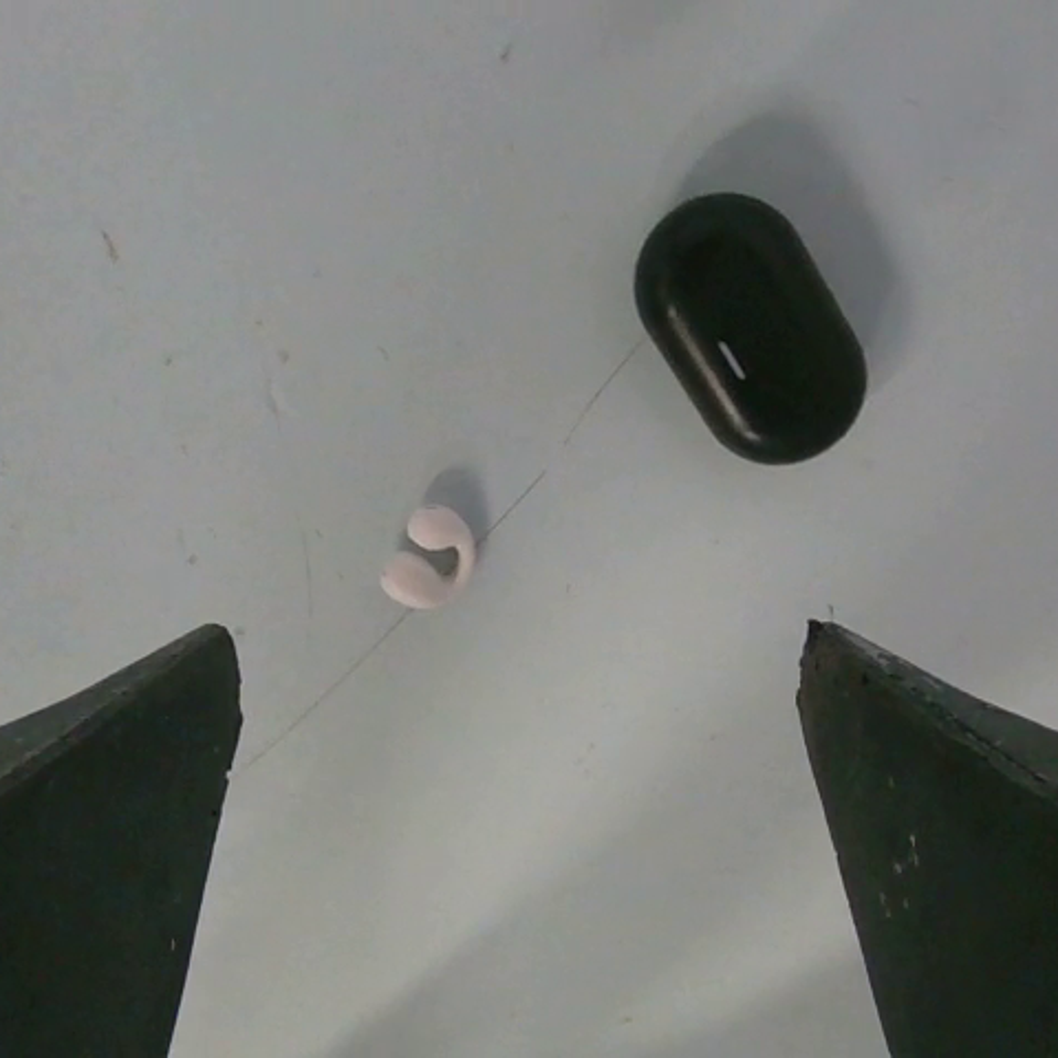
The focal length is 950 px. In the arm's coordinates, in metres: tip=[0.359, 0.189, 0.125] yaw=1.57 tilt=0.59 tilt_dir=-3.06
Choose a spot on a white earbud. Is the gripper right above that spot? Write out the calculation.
White earbud: pixel (419, 585)
Where the gripper would land: (541, 479)
Offset right in the picture: about -0.032 m
Offset up in the picture: about -0.027 m
Picture right, in the arm's axes = (cos(yaw), sin(yaw)) = (cos(1.57), sin(1.57)) = (0.001, 1.000)
Picture up, in the arm's axes = (-sin(yaw), cos(yaw)) = (-1.000, 0.001)
Move = offset right * picture right + offset up * picture up = -0.032 * (0.001, 1.000) + (-0.027) * (-1.000, 0.001) = (0.027, -0.032) m
Goal = tip + move = (0.359, 0.189) + (0.027, -0.032) = (0.386, 0.157) m
Distance to move = sqrt(0.027^2 + (-0.032)^2) = 0.042 m
Lined up (within 0.02 m)? 0.042 >= 0.02, so no
